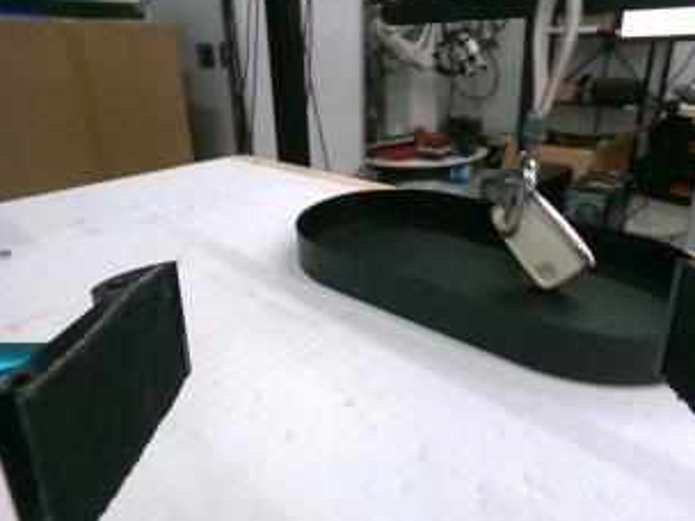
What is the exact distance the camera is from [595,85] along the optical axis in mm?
2712

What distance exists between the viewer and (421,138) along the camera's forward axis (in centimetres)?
330.2

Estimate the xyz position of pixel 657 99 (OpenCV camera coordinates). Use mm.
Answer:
(1645, -856, 2553)

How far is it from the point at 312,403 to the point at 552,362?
0.121m

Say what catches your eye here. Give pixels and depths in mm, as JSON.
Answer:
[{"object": "tag", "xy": [545, 247], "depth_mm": 311}, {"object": "tray", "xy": [421, 302], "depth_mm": 289}]

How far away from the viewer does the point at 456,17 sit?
348mm

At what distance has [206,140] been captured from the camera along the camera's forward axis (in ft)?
8.088

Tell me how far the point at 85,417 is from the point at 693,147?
2.830 metres

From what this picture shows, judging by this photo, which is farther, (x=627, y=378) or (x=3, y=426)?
(x=627, y=378)

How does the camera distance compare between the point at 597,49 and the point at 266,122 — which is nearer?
the point at 266,122

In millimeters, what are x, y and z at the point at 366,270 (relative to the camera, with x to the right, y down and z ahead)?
(13, 6, 313)

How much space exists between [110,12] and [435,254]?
2404mm

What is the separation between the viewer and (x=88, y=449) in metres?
0.065

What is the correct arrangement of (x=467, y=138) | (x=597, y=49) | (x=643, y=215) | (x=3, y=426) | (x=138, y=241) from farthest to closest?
(x=467, y=138), (x=597, y=49), (x=643, y=215), (x=138, y=241), (x=3, y=426)

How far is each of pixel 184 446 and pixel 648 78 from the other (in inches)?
119.59

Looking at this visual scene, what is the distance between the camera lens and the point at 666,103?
2350 mm

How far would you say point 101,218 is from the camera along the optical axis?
1.659ft

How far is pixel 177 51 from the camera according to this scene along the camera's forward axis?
2.051m
